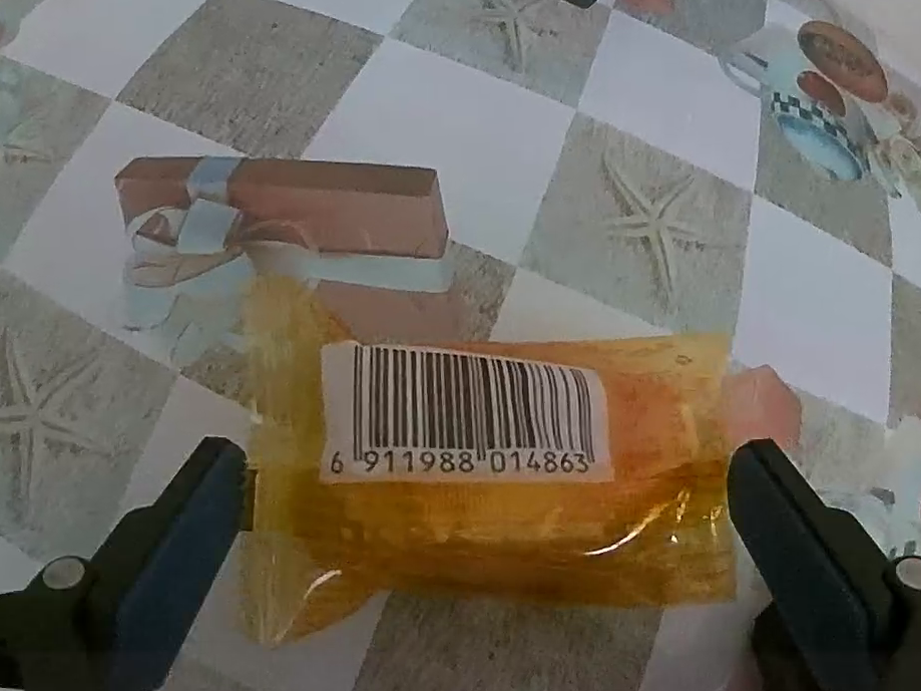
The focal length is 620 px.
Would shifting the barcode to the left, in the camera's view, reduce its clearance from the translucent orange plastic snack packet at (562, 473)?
No.
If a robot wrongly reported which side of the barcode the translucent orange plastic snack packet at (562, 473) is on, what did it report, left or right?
Left.
